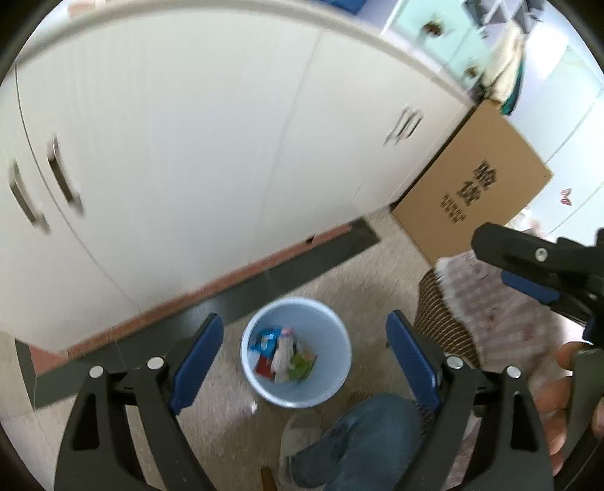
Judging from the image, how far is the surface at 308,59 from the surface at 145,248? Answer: It comes to 42.7 cm.
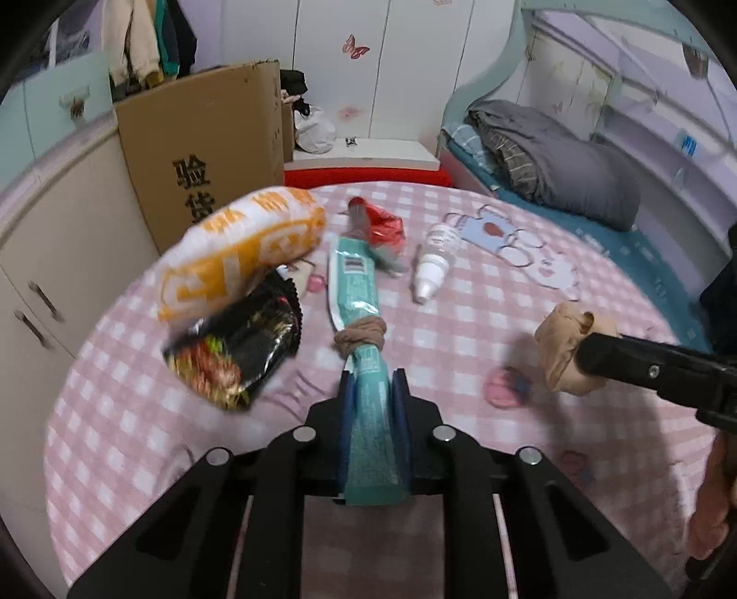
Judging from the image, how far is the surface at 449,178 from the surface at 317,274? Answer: It comes to 119.3 cm.
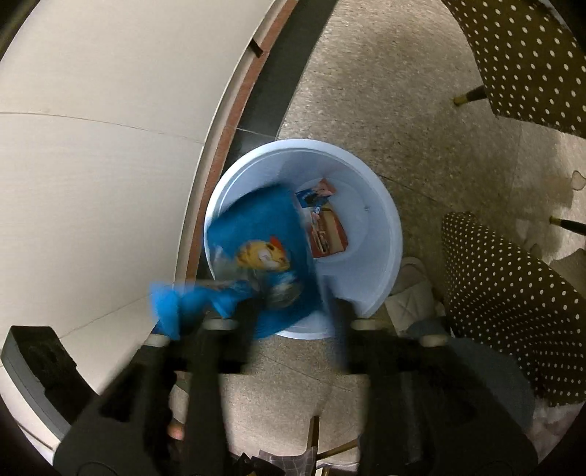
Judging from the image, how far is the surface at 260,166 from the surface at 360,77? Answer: It comes to 36.4 cm.
